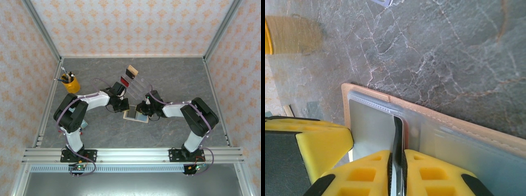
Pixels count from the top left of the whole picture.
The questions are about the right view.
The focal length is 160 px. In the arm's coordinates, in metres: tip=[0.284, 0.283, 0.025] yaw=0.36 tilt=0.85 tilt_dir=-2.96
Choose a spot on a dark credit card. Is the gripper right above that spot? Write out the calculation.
Dark credit card: pixel (398, 130)
Spot straight below the gripper: (398, 156)
Error right in the image ≈ -0.002 m
Error up in the image ≈ 0.016 m
Image right, in the arm's axes = (cos(yaw), sin(yaw)) = (cos(0.36), sin(0.36)) = (0.936, 0.352)
Image up, in the arm's axes = (-sin(yaw), cos(yaw)) = (-0.352, 0.936)
Move = error right × image right + error up × image up = -0.002 × (0.936, 0.352) + 0.016 × (-0.352, 0.936) = (-0.008, 0.014) m
New position = tip + move = (0.284, 0.283) + (-0.008, 0.014) = (0.276, 0.297) m
Length of the move = √((-0.008)² + 0.014²) = 0.016 m
Lined up (within 0.02 m)? 0.016 < 0.02, so yes
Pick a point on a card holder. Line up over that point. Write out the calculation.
Card holder: pixel (460, 124)
Spot straight below the gripper: (398, 156)
Error right in the image ≈ 0.032 m
Error up in the image ≈ 0.030 m
Image right, in the arm's axes = (cos(yaw), sin(yaw)) = (cos(0.36), sin(0.36)) = (0.936, 0.352)
Image up, in the arm's axes = (-sin(yaw), cos(yaw)) = (-0.352, 0.936)
Move = error right × image right + error up × image up = 0.032 × (0.936, 0.352) + 0.030 × (-0.352, 0.936) = (0.019, 0.039) m
New position = tip + move = (0.284, 0.283) + (0.019, 0.039) = (0.303, 0.322) m
Length of the move = √(0.019² + 0.039²) = 0.043 m
Lined up before moving (within 0.02 m)? 0.043 ≥ 0.02, so no
